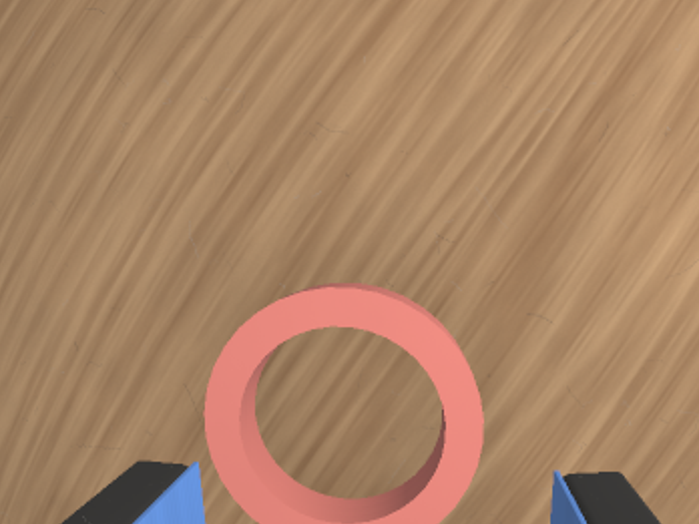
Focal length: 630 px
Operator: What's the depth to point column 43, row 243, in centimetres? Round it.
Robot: 26 cm.
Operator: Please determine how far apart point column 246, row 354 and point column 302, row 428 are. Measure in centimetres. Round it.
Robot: Around 5 cm, point to point.
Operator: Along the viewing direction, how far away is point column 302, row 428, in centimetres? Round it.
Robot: Point column 302, row 428 sits about 25 cm away.
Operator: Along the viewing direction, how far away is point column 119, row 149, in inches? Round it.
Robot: The camera is 10 in from point column 119, row 149.
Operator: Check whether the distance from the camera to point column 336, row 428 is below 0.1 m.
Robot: No
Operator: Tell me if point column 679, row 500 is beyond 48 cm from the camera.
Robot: No
